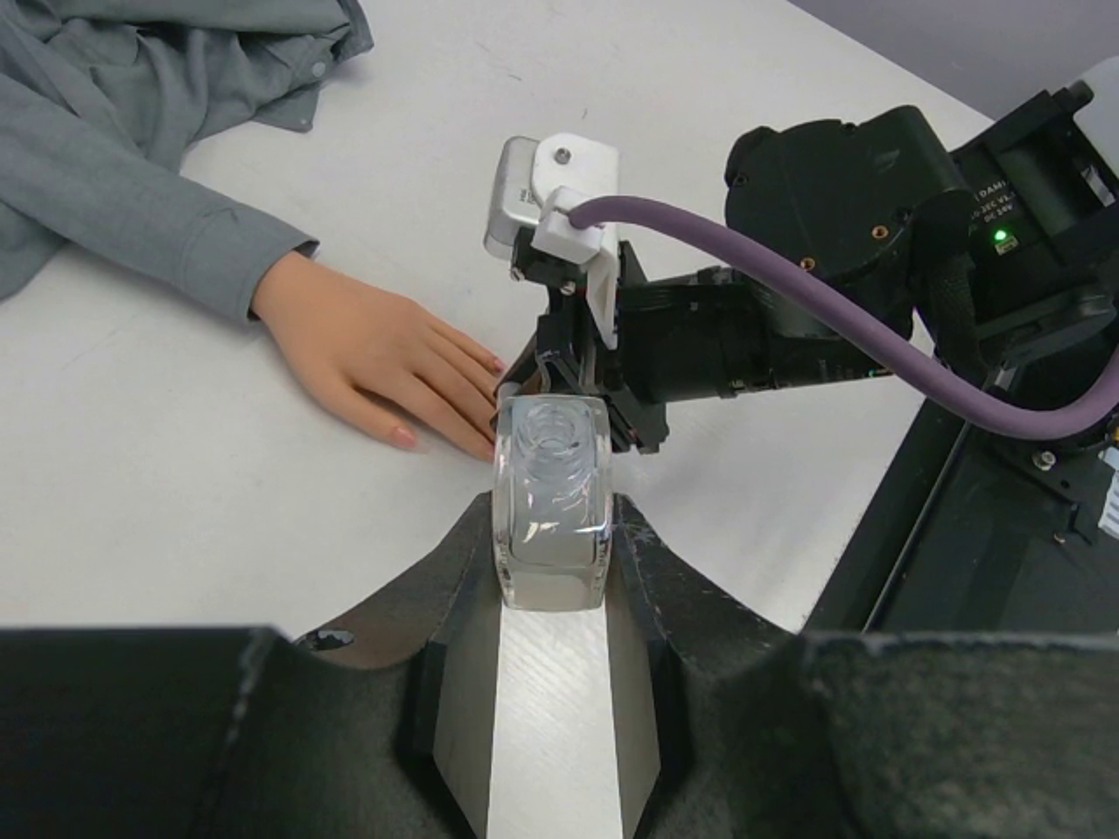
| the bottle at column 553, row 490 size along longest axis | 1.7 inches |
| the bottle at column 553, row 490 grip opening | 0.8 inches |
